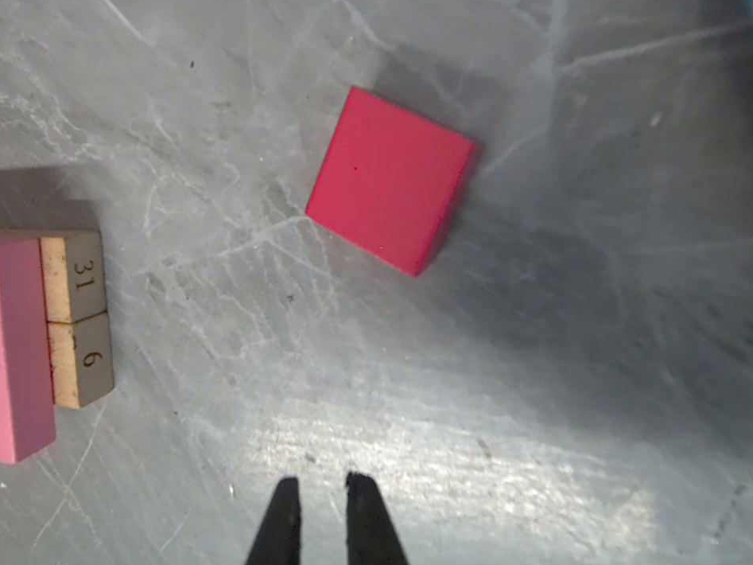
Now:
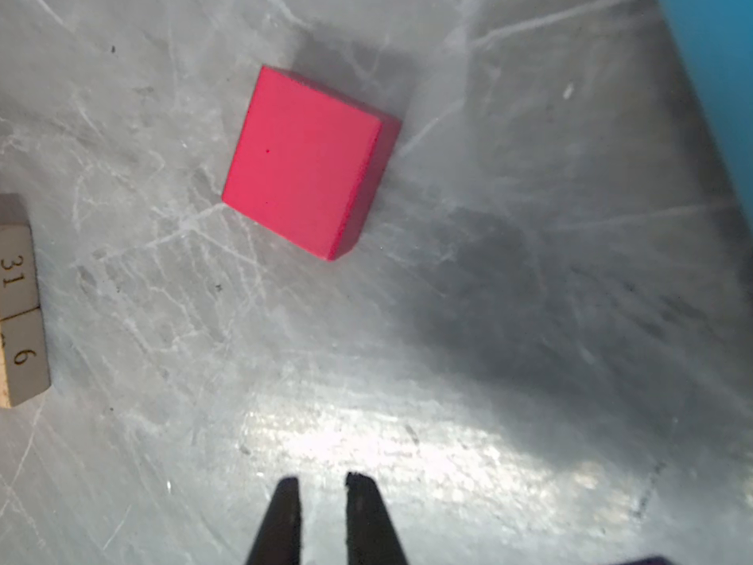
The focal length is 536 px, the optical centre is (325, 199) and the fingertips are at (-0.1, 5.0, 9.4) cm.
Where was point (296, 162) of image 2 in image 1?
[384, 180]
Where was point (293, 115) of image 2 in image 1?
[380, 135]
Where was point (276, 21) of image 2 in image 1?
[359, 43]
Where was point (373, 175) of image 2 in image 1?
[457, 194]
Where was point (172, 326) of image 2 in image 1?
[241, 334]
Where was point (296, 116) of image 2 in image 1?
[383, 136]
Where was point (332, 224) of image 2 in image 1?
[418, 240]
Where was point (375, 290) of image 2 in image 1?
[451, 305]
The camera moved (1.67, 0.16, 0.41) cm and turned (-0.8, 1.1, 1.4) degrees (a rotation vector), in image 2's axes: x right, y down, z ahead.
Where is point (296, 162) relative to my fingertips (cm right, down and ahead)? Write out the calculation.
In image 1: (384, 180)
Lens distortion: small
With the camera's turn undone = (384, 180) rotated by (0.8, -1.1, -1.4) degrees = (373, 171)
Parallax in x = 373 - 296 = 77 px
Pixels from centre = 373 - 325 = 48 px
Depth = (focal length × move right - pixels from centre × move ahead) / parallax = (536 × 1.67 - 48 × 0.41) / 77 = (895.12 - 19.68) / 77 = 875.44 / 77 = 11.4 cm
Right of the camera = (x - centre x) × depth / focal length = (296 - 325) × 11.4 / 536 = -0.6 cm
Down from the camera = (y - centre y) × depth / focal length = (162 - 199) × 11.4 / 536 = -0.8 cm
Offset = (right, down, depth) - fingertips = (-0.6, -0.8, 11.4) - (-0.1, 5.0, 9.4) = (-0.5, -5.8, 2.0) cm
Between the fingers? no
